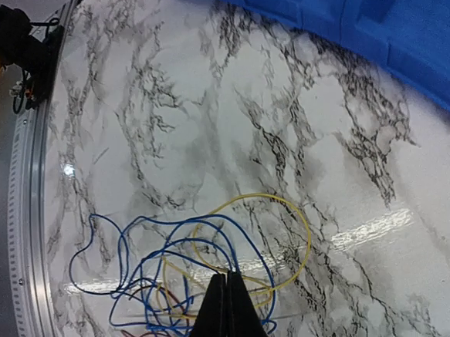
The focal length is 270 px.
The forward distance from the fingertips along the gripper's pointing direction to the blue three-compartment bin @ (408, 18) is 7 inches.
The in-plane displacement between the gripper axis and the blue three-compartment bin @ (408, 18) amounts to 8 inches to the right and 5 inches up.
